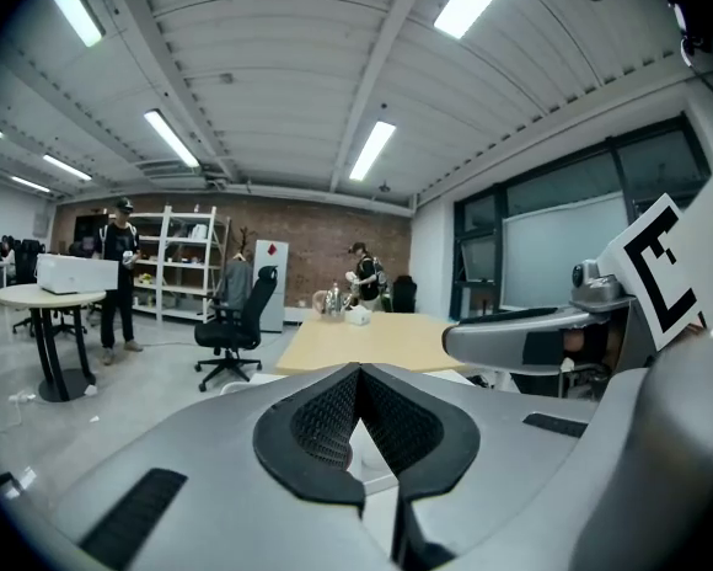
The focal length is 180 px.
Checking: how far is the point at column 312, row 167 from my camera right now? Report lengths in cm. around 279.6 cm
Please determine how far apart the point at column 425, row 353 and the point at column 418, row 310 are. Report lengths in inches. around 123.1 in
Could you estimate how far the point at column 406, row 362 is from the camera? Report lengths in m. around 0.620 m
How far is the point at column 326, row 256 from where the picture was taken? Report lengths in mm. around 3591 mm
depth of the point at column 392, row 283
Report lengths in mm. around 3984 mm
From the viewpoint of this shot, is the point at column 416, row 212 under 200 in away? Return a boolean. true
